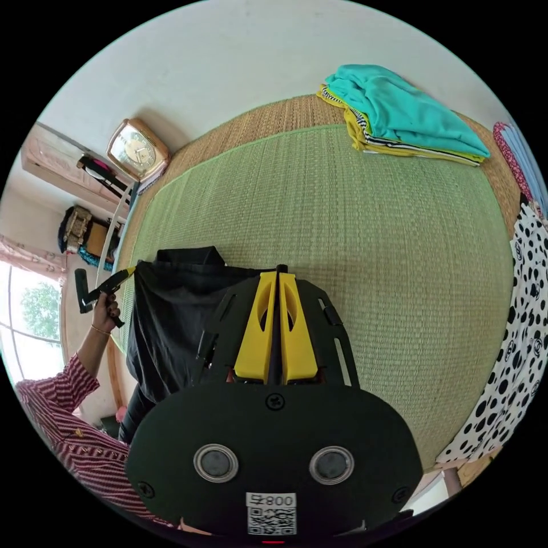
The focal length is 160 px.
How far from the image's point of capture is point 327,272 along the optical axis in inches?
7.77

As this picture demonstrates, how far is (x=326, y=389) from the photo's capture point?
0.155 feet

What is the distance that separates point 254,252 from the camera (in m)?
0.249

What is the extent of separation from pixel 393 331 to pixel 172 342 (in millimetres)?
369

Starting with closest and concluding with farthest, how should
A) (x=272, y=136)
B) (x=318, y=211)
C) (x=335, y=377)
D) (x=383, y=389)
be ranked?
(x=335, y=377) < (x=383, y=389) < (x=318, y=211) < (x=272, y=136)

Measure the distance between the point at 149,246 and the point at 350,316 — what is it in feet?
1.900

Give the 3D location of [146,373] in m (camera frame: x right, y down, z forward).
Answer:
(-0.310, 0.230, 0.279)

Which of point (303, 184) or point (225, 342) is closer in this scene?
point (225, 342)

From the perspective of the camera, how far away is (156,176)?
20.92 inches

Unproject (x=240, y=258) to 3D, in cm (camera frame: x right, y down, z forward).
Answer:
(-5.3, -3.5, 25.8)

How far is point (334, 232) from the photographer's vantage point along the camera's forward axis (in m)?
0.203

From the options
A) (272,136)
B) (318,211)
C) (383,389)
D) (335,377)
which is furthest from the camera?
(272,136)

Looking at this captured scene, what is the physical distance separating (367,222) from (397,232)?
0.141 feet

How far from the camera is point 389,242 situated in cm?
16.9

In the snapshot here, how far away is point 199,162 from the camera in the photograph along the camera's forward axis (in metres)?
0.396

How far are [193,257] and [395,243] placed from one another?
1.119ft

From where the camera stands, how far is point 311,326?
7.8 cm

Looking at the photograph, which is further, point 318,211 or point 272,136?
point 272,136

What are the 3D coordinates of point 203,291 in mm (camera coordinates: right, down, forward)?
(-118, 20, 257)

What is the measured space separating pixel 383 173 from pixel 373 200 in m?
0.064

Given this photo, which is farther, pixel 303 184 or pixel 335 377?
pixel 303 184

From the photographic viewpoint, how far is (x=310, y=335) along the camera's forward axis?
0.074 meters

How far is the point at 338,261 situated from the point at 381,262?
5.5 cm
